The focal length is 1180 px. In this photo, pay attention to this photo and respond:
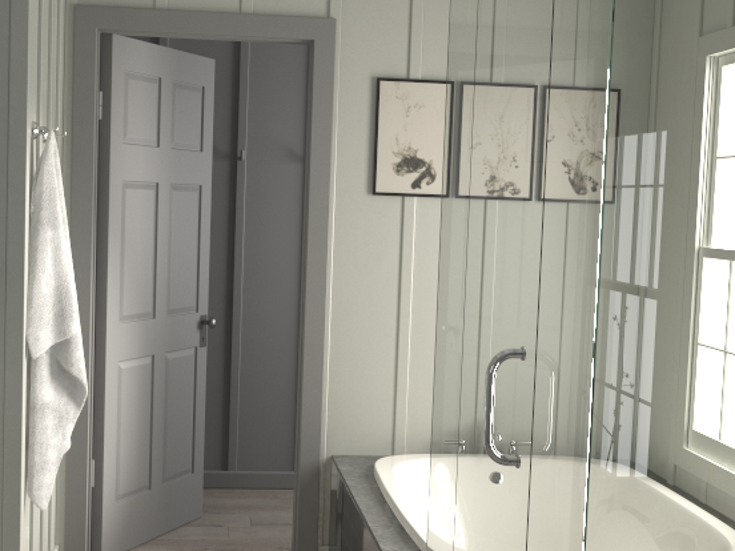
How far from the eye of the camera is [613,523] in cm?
187

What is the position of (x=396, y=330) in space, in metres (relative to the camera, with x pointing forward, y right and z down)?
(4.74, 0.11, 0.22)

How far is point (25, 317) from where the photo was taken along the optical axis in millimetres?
3553

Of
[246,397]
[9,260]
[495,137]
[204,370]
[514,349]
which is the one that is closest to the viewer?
[514,349]

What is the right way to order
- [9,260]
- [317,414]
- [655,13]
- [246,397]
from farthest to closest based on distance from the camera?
[246,397] → [317,414] → [9,260] → [655,13]

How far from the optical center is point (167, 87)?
493 centimetres

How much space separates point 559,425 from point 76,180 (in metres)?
2.94

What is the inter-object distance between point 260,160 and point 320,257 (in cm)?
141

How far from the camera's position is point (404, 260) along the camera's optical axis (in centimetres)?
472

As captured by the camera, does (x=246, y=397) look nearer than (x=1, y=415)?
No

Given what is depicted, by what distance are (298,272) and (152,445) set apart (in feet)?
4.50

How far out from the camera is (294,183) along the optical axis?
595 cm

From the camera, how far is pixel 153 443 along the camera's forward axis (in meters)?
4.99

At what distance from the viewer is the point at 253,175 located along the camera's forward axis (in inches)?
233

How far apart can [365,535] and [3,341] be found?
51.0 inches

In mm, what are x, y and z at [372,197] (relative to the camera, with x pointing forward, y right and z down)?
(4689, 17, -309)

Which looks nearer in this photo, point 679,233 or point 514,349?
point 679,233

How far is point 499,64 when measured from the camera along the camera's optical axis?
248 cm

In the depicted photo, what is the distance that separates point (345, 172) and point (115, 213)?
0.93 meters

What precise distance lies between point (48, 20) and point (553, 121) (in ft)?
8.00

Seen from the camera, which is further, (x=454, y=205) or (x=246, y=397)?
(x=246, y=397)

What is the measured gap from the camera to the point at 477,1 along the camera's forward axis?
2699 millimetres

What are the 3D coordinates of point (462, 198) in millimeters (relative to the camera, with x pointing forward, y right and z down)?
(2786, 223, -180)
